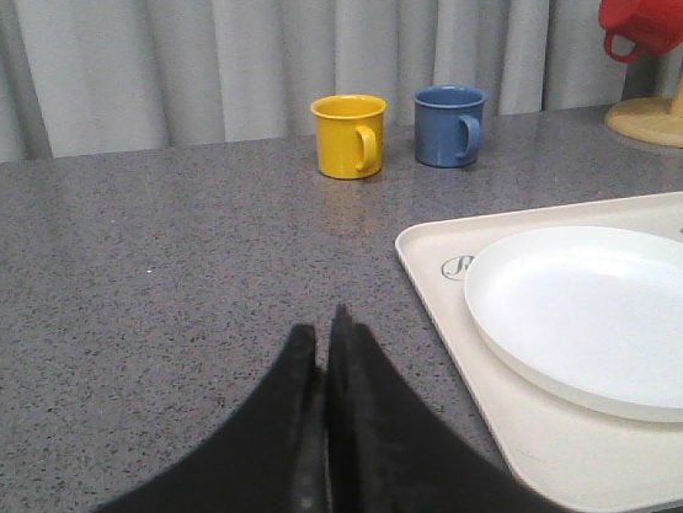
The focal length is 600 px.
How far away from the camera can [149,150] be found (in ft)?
2.345

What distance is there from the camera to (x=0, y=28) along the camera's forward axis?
64.2 centimetres

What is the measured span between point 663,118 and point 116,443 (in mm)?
664

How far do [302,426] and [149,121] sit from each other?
0.676 meters

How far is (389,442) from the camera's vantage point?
7.7cm

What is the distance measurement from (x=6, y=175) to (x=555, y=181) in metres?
0.583

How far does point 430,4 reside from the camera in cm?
69.5

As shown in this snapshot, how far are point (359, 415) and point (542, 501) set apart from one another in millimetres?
27

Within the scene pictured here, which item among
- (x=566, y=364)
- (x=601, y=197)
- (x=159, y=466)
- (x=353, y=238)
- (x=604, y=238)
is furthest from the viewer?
(x=601, y=197)

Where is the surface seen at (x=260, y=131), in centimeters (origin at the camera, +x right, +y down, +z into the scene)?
(-9.9, -15.3, 72.6)

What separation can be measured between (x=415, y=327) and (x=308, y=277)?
0.098 metres

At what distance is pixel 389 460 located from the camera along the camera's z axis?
72 mm

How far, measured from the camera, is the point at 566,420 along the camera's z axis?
32.2cm

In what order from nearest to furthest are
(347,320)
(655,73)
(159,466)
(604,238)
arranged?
1. (347,320)
2. (159,466)
3. (604,238)
4. (655,73)

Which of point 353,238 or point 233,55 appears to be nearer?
point 353,238

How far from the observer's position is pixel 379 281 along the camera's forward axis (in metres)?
0.448

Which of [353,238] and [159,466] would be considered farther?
[353,238]

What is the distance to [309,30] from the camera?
0.692 m

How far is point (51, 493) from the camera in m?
0.296

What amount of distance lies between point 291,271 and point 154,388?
14.4 centimetres

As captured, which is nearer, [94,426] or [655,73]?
[94,426]

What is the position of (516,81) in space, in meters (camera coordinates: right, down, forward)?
(0.217, -0.217, 0.746)

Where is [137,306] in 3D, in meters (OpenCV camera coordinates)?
(-0.145, 0.036, 0.429)
